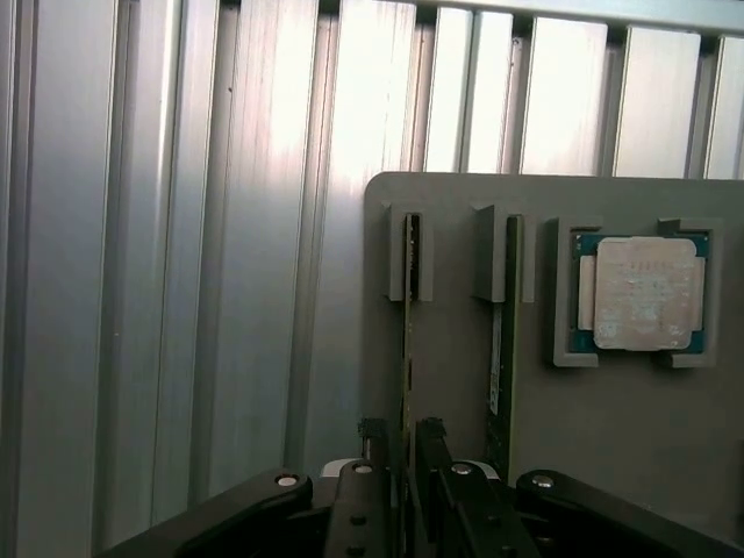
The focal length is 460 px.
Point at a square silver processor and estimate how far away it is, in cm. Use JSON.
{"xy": [646, 278], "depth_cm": 17.2}
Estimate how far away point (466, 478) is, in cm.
9.7
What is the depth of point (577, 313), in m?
0.174
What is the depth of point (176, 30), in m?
0.185
